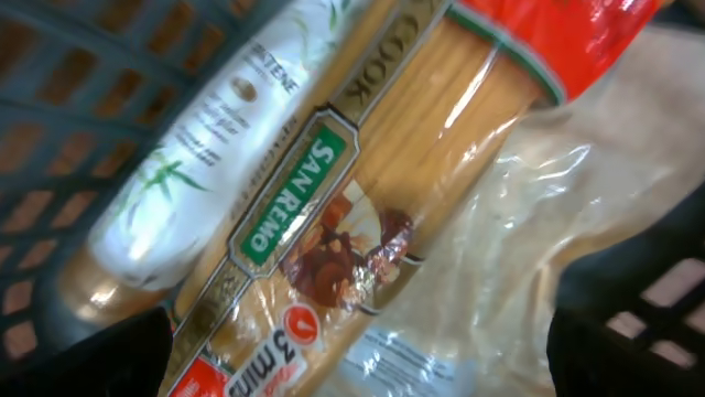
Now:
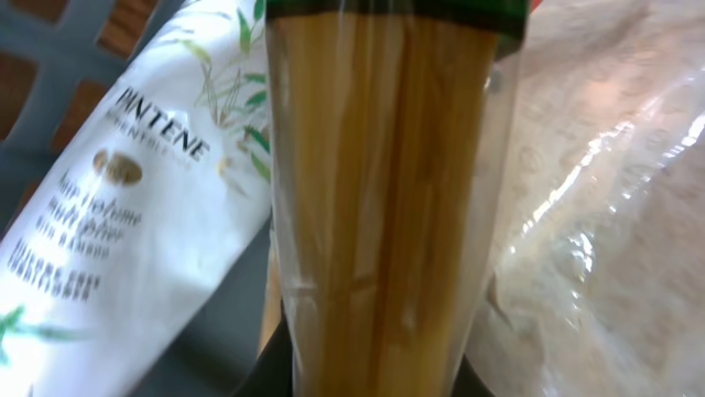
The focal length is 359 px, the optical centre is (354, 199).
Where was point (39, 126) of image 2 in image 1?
[186, 50]
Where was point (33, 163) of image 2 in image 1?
[174, 73]
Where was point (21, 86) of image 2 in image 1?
[188, 24]
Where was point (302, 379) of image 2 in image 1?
on the gripper
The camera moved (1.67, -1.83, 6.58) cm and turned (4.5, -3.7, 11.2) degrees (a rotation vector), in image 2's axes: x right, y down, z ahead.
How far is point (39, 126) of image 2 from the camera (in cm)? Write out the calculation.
Same point in image 1: (186, 50)
Lens distortion: small
With the camera's turn undone = (186, 50) rotated by (-4.5, 3.7, -11.2) degrees = (196, 117)
Disparity in x = 196 - 39 = 157 px
Pixels from centre = 196 - 354 = -158 px
Depth = (focal length * move right - pixels from centre * move ahead) / disparity = (359 * 1.67 - (-158) * 6.58) / 157 = (599.53 - (-1039.64)) / 157 = 1639.17 / 157 = 10.4 cm
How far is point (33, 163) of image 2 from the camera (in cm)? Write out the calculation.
Same point in image 1: (174, 73)
Lens distortion: small
With the camera's turn undone = (174, 73) rotated by (-4.5, 3.7, -11.2) degrees = (188, 140)
Disparity in x = 188 - 33 = 155 px
Pixels from centre = 188 - 354 = -166 px
Depth = (focal length * move right - pixels from centre * move ahead) / disparity = (359 * 1.67 - (-166) * 6.58) / 155 = (599.53 - (-1092.28)) / 155 = 1691.81 / 155 = 10.9 cm
